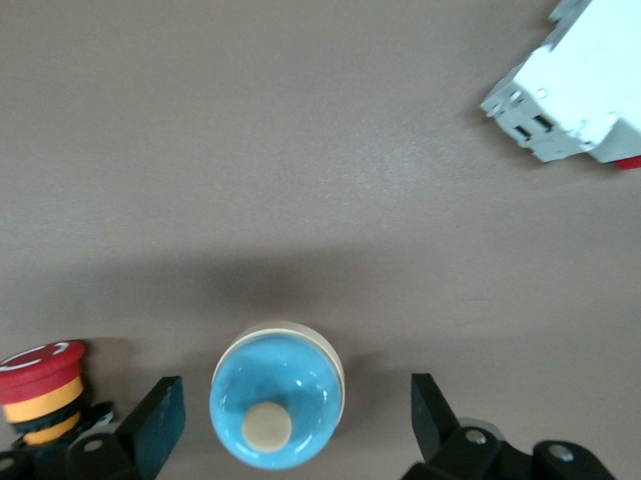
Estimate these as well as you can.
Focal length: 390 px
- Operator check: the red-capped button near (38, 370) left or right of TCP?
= left
